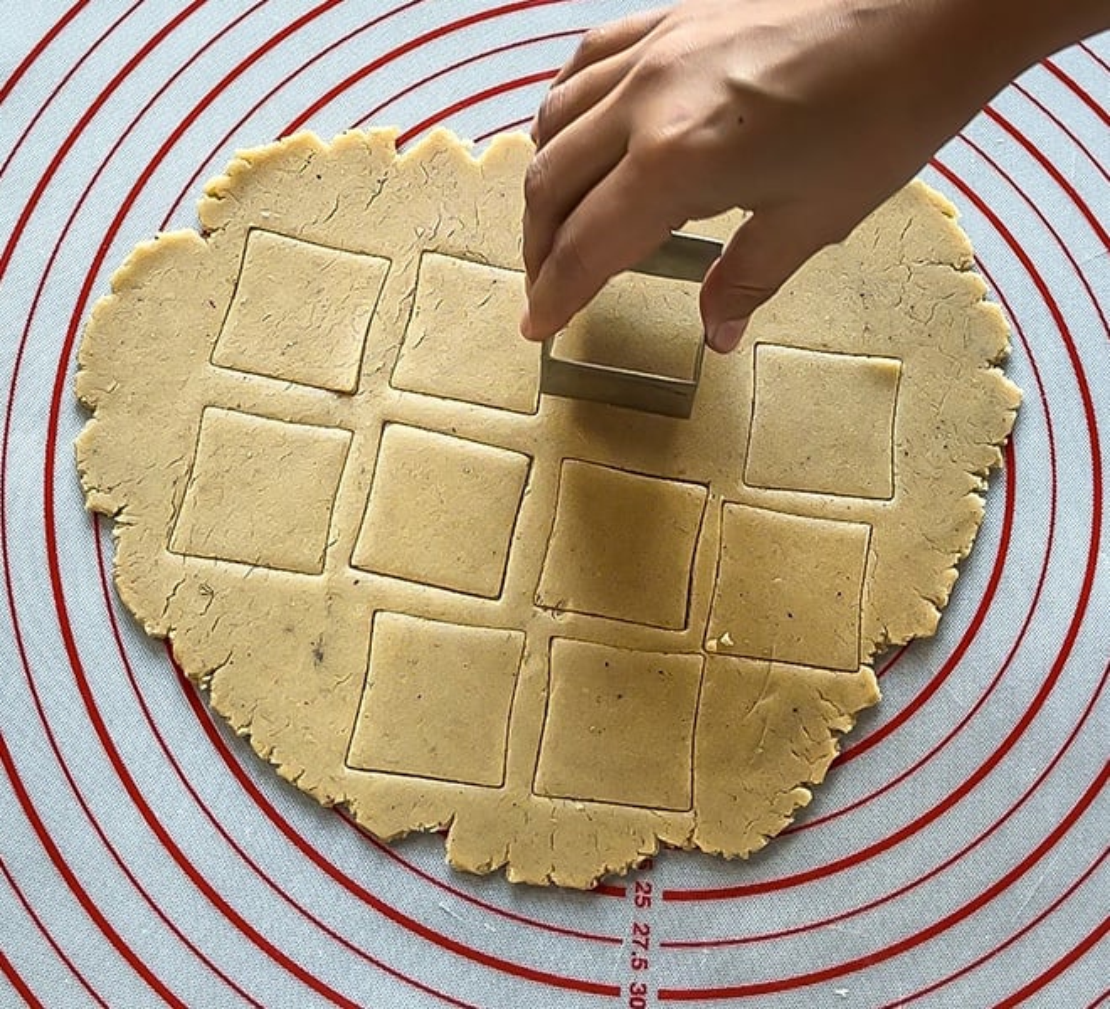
Say how far the metal cookie cutter at 628,380 is from the square dough piece at 261,491.
a: 3.7 inches b: 1.8 inches
=> a
Let me know the depth of the pale yellow dough at 522,508.
a: 18.3 inches b: 9.6 inches
=> a
How far does the camera sit from the metal cookie cutter at 628,380?
a: 18.0 inches b: 39.0 inches
=> a
I'd like the distance from the camera to the square dough piece at 261,491.
a: 18.3 inches b: 59.4 inches c: 107.2 inches d: 33.0 inches
=> a
i need the depth for the spot at 1020,813
a: 9.5 inches b: 18.4 inches
=> b
